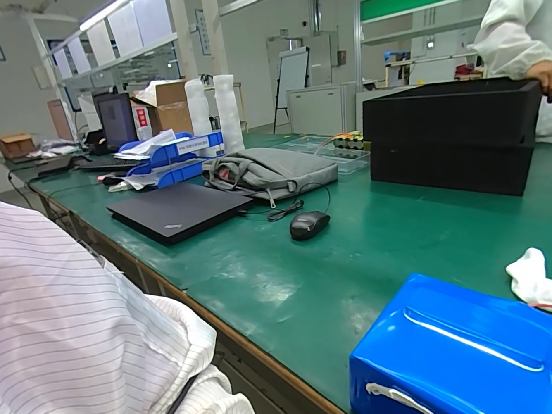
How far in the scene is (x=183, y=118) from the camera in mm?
1569

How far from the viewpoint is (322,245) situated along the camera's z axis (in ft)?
1.910

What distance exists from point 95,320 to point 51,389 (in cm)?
3.5

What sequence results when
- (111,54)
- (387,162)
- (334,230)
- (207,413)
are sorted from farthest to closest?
(111,54)
(387,162)
(334,230)
(207,413)

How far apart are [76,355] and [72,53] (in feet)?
8.648

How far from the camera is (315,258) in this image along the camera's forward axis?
53.5 centimetres

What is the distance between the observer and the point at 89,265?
175 millimetres

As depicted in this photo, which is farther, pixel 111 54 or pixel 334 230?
pixel 111 54

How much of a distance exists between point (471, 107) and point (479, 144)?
9.8 centimetres

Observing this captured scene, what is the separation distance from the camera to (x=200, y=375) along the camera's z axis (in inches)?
10.76

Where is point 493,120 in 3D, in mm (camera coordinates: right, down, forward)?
(490, -195, 659)

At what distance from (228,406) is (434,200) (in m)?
0.676

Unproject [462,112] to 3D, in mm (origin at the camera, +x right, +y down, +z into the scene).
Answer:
(427, -217, 670)

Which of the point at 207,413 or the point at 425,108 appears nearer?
the point at 207,413

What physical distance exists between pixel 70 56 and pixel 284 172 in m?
2.200

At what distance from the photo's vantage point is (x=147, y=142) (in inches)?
45.96

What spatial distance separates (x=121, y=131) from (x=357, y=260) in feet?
4.525

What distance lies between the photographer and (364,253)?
54.2cm

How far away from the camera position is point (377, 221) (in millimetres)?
668

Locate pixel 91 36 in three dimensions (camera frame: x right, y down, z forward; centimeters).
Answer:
(-114.5, -106.3, 182.3)

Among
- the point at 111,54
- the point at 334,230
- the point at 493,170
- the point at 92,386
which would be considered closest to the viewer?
the point at 92,386

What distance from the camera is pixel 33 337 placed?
5.50 inches

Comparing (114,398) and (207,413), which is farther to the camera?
(207,413)
